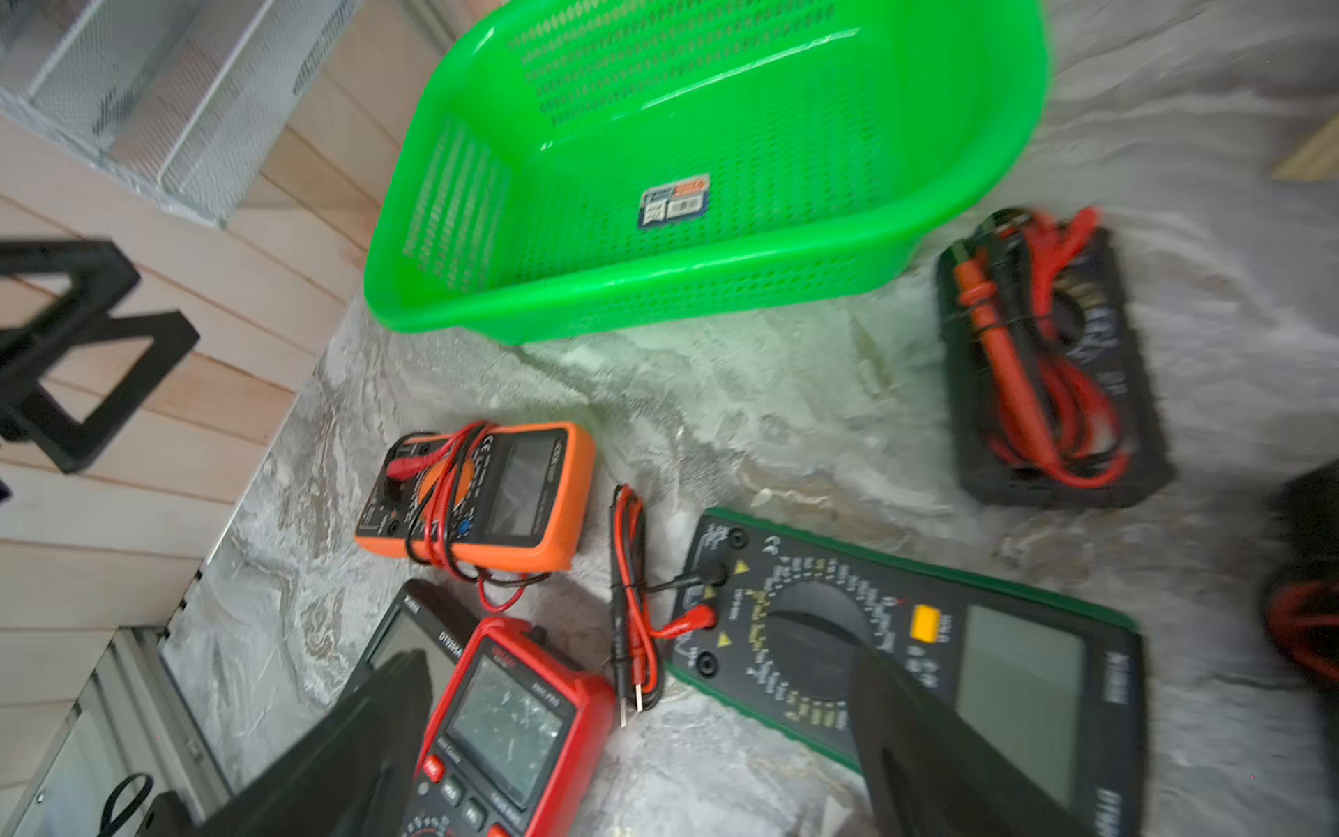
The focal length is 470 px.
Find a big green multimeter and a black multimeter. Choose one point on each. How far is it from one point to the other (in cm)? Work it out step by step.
Big green multimeter: at (1015, 666), depth ≈ 17.5 cm
Black multimeter: at (1050, 362), depth ≈ 18.9 cm
Gap across the image ≈ 11.1 cm
Depth gap = 18.9 - 17.5 = 1.4 cm
Distance = √(gap across the image² + depth gap²) = √(11.1² + 1.4²) = 11.2 cm
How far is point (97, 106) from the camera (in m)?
0.356
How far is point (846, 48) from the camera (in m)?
0.333
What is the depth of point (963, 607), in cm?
18.7
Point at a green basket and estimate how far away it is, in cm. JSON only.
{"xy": [958, 201], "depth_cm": 17.2}
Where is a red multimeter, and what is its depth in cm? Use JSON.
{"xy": [508, 731], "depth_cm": 22.5}
